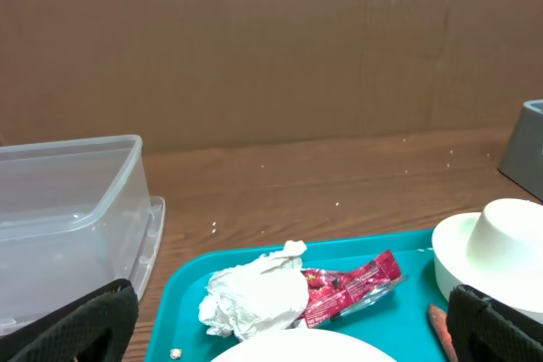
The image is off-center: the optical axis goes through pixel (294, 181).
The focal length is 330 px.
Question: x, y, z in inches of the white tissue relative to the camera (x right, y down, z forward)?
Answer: (-1.1, 3.6, 9.9)

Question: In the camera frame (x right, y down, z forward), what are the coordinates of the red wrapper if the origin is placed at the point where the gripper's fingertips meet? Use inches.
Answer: (1.7, 2.4, 7.3)

